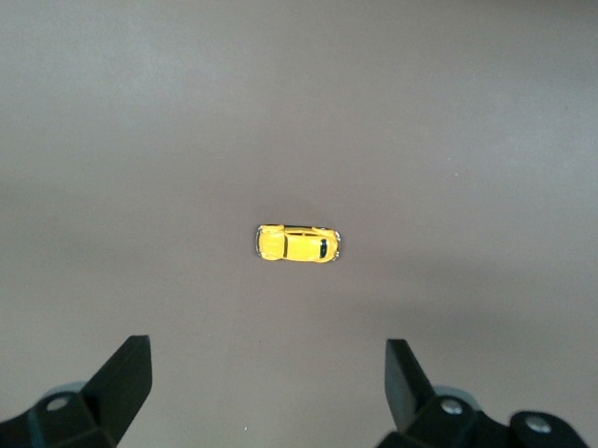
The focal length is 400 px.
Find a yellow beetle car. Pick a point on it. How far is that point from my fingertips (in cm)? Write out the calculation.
Where the fingertips would meet: at (271, 347), depth ~ 16.4 cm
Yellow beetle car: at (301, 244), depth ~ 52.1 cm
Ahead = object depth - fingertip depth = 52.1 - 16.4 = 35.7 cm
Right of the fingertips ~ 1.5 cm
Down from the fingertips ~ -0.5 cm
Total distance = sqrt(ahead**2 + right**2 + down**2) = sqrt(35.7**2 + 1.5**2 + (-0.5)**2) = 35.7 cm
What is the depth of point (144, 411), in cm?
59.6
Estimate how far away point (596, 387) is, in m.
0.578
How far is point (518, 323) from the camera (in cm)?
56.6
